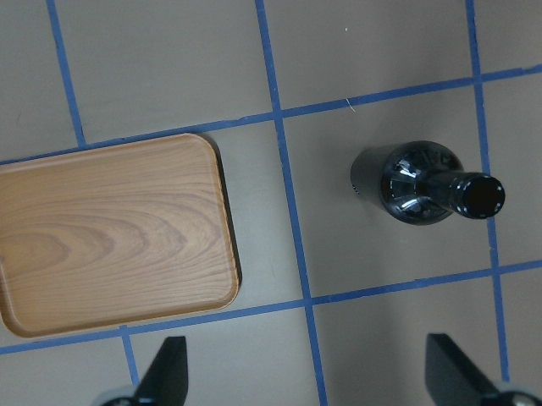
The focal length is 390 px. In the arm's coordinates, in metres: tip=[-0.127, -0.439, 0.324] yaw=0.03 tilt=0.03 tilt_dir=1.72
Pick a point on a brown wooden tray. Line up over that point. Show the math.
Brown wooden tray: at (115, 237)
Spot straight below the gripper: (286, 228)
Gap right in the picture: about -0.215 m
Gap up in the picture: about -0.007 m
Picture right, in the arm's axes = (cos(yaw), sin(yaw)) = (cos(0.03), sin(0.03)) = (1.000, 0.030)
Picture up, in the arm's axes = (-sin(yaw), cos(yaw)) = (-0.030, 1.000)
Move = gap right * picture right + gap up * picture up = -0.215 * (1.000, 0.030) + (-0.007) * (-0.030, 1.000) = (-0.215, -0.013) m
New position = tip + move = (-0.127, -0.439) + (-0.215, -0.013) = (-0.342, -0.452) m
Distance to move = sqrt((-0.215)^2 + (-0.013)^2) = 0.215 m
Lined up already (within 0.02 m)? 0.215 >= 0.02, so no
